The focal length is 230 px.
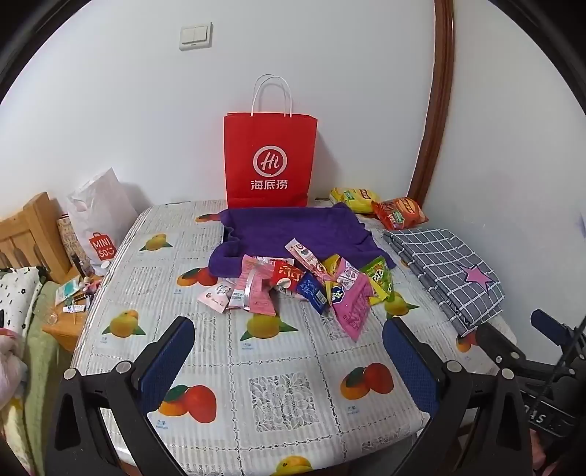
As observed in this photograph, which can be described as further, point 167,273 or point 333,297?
point 167,273

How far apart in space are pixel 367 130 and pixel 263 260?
56.0 centimetres

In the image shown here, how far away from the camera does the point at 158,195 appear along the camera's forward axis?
0.626 meters

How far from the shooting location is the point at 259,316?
1.148 ft

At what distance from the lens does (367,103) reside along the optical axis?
1.844 feet

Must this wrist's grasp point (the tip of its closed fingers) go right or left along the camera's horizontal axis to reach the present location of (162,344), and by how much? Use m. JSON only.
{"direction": "left", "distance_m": 0.053}

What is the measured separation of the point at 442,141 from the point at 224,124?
0.741m

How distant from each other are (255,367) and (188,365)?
9.5 cm

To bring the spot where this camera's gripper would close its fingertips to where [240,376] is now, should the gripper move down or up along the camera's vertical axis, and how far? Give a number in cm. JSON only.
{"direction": "down", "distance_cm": 12.7}

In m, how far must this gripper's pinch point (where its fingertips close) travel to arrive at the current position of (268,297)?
0.216

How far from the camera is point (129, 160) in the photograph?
1.721 feet

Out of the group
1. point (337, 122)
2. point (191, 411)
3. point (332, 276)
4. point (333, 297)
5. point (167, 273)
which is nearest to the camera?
point (191, 411)

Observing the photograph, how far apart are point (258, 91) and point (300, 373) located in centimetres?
65.5

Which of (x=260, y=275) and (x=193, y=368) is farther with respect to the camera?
(x=260, y=275)

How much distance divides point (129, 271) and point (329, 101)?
688 mm

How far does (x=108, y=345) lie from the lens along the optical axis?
0.250 m

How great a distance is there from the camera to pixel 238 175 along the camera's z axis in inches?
21.24

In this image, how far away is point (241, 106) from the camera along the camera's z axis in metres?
0.514

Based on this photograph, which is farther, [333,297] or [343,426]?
[333,297]

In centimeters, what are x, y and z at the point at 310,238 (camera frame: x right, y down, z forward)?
(5.0, -3.8, 53.3)

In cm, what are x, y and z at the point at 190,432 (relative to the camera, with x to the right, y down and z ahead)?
(-11.9, 21.5, 18.7)

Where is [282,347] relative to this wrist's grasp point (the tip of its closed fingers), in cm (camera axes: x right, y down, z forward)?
(-0.9, 10.0, 17.5)

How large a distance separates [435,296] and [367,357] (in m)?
0.219

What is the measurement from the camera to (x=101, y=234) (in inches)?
19.35

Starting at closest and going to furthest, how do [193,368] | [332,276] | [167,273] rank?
[193,368]
[332,276]
[167,273]

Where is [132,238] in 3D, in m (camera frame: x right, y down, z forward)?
(-0.416, -0.042, 0.488)

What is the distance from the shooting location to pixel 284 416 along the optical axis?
0.224 meters
